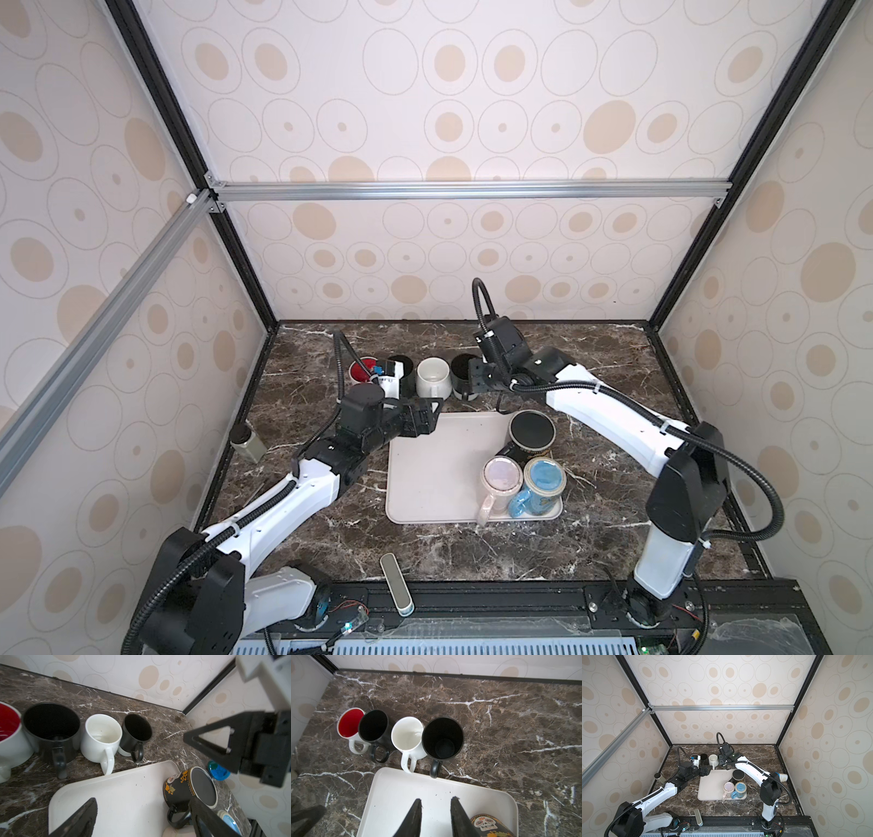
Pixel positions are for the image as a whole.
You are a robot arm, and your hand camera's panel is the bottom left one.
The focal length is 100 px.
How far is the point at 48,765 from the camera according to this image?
0.726ft

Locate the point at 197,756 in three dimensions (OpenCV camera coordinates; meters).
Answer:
(0.294, 0.053, 0.557)

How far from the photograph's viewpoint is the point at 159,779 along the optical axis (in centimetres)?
35.0

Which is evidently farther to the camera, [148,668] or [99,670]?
[148,668]

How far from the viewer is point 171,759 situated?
43.5 centimetres

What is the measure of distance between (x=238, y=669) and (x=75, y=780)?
0.336 meters

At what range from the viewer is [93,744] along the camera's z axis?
0.705 ft

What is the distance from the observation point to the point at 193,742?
0.160 metres

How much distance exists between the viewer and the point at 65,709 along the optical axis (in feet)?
0.669

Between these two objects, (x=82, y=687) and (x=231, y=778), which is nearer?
(x=82, y=687)

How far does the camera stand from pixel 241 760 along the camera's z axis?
0.377ft

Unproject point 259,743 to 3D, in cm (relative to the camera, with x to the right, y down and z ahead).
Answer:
(10.8, -0.3, 9.5)

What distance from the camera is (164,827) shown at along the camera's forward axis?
11.00 inches

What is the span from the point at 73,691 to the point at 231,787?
912 mm

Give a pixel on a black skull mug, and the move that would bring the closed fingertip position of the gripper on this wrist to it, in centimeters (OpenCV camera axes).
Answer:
(189, 788), offset (11.2, 4.8, 15.8)

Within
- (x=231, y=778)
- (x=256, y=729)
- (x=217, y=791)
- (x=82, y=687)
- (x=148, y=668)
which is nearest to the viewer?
(x=256, y=729)

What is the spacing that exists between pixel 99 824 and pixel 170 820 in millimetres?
181

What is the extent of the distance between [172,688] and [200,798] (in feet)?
1.839
